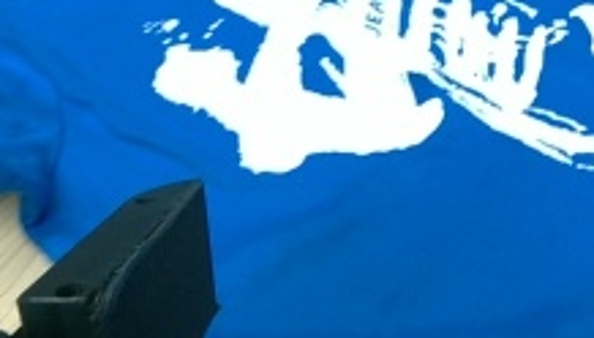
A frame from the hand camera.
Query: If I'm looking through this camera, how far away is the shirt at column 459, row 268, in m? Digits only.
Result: 0.178
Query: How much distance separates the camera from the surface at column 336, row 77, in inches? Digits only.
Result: 9.2
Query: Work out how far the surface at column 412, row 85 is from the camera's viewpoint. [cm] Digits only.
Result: 22.4
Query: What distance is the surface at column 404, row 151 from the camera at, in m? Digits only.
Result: 0.207
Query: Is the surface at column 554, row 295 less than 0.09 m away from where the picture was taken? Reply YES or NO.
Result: NO
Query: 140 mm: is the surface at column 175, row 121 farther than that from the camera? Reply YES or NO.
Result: YES
